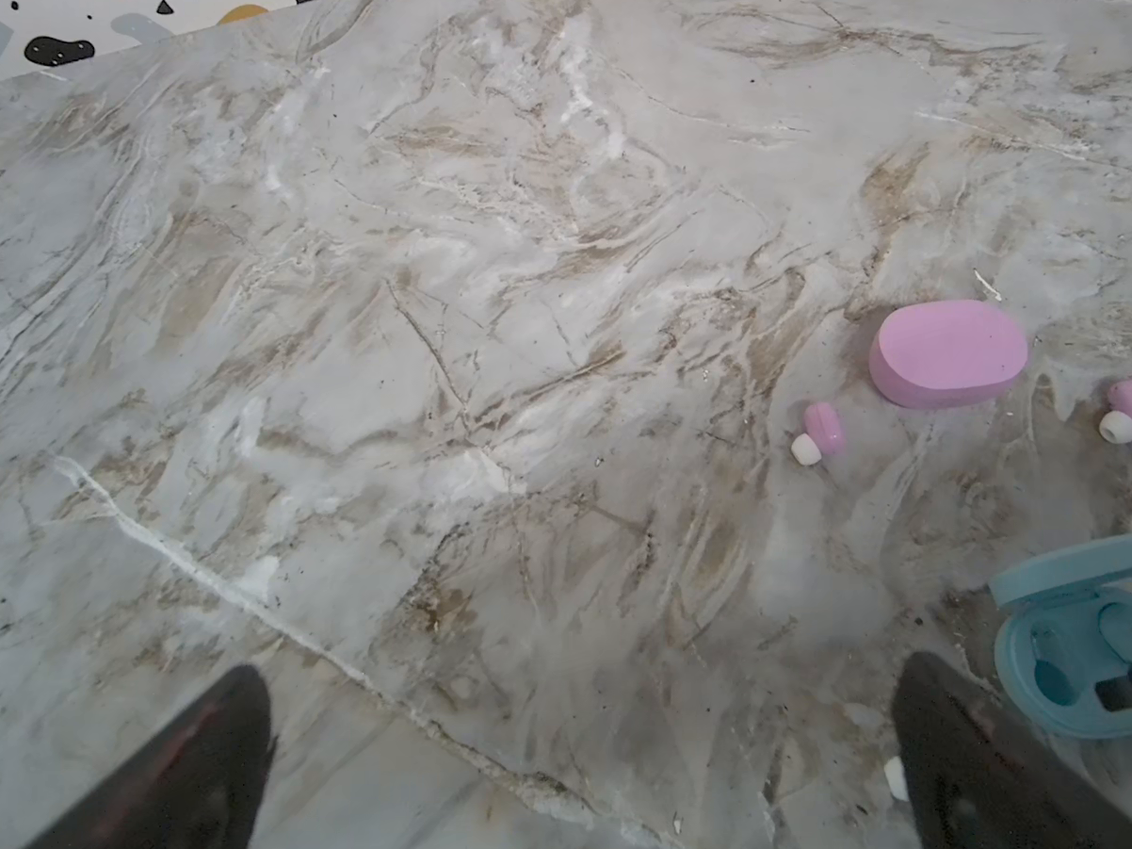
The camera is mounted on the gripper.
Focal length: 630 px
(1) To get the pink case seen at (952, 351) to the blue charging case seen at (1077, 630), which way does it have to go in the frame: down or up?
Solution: Down
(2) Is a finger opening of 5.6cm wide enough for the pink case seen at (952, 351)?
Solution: Yes
